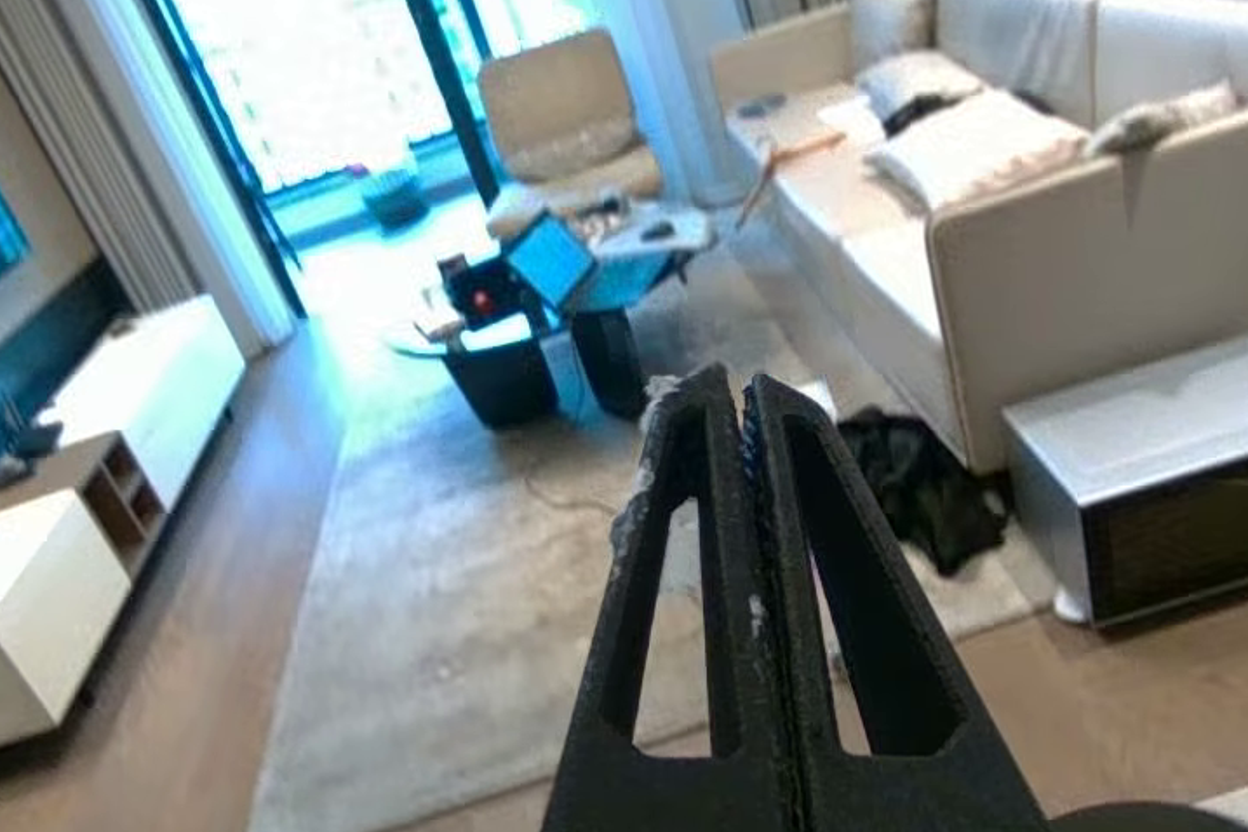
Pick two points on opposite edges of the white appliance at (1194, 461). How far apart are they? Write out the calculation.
Actual span ≈ 41.2 cm
Edges: (1166, 359), (1230, 587)
Span in the image = √((1230 − 1166)² + (587 − 359)²) = 237 px
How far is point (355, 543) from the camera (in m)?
3.034
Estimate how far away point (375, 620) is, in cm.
268.1
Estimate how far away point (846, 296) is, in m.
2.639
